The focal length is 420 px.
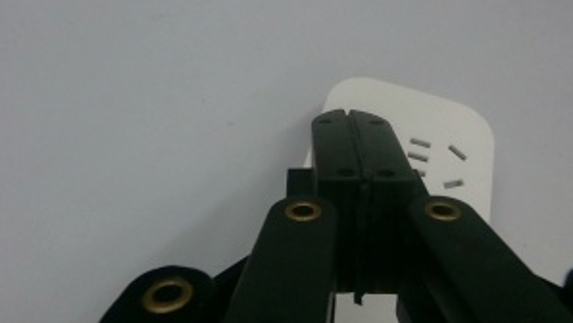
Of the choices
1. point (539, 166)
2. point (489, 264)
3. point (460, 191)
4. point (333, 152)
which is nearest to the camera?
point (489, 264)

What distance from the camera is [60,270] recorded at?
6.29 inches

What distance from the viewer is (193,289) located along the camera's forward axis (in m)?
0.063

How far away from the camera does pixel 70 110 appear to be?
195mm

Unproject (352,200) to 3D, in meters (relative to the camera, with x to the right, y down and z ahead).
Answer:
(0.013, 0.008, 0.083)

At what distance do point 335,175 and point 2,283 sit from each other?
140 millimetres

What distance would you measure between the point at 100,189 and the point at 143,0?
11.3cm

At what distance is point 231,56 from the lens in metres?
0.214

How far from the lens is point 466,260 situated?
6.1cm

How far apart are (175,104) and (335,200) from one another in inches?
5.26

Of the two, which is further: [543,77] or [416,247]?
[543,77]

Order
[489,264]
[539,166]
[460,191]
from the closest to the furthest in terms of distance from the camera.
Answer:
[489,264] → [460,191] → [539,166]

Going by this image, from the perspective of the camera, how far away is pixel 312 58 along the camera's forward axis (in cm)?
21.5

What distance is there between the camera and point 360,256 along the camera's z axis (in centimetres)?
8.4

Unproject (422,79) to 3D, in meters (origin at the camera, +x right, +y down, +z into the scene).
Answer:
(0.070, -0.042, 0.211)

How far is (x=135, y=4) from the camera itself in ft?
0.756

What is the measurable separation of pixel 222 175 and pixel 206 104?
0.039m

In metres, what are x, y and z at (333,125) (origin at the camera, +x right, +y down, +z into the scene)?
(0.013, -0.009, 0.110)

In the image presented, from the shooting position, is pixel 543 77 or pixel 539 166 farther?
pixel 543 77

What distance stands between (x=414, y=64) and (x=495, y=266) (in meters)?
0.174

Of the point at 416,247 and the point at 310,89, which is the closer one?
the point at 416,247

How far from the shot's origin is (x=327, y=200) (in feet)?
0.278

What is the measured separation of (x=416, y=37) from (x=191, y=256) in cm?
16.3
